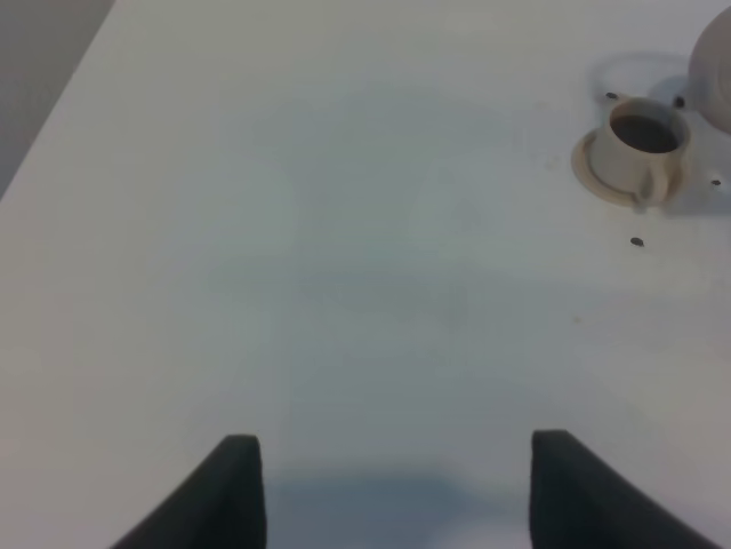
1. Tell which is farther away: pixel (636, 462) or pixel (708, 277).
pixel (708, 277)
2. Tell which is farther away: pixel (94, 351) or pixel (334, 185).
pixel (334, 185)
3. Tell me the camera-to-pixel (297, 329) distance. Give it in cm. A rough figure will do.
38 cm
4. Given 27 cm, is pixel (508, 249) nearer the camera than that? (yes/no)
no
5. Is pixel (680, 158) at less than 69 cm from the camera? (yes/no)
yes
